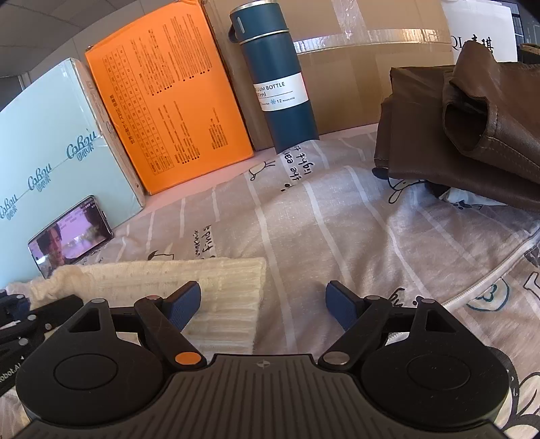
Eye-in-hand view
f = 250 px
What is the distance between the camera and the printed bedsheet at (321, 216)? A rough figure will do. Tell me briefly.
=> It's 206 millimeters away.
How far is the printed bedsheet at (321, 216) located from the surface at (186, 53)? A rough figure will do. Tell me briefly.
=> Best guess: 297 millimeters.
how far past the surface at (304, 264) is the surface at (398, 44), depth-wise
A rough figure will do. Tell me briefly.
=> The surface at (398, 44) is farther by 112 millimeters.
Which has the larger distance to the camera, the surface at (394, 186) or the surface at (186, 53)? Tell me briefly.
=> My answer is the surface at (186, 53).
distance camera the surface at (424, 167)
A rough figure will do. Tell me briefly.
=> Roughly 149 millimeters.
